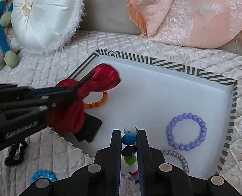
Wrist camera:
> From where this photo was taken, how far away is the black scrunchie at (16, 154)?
About 28.8 centimeters
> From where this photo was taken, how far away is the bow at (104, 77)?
About 21.7 centimeters
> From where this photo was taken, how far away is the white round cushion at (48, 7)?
About 43.1 centimeters
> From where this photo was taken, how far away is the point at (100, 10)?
About 52.9 centimeters
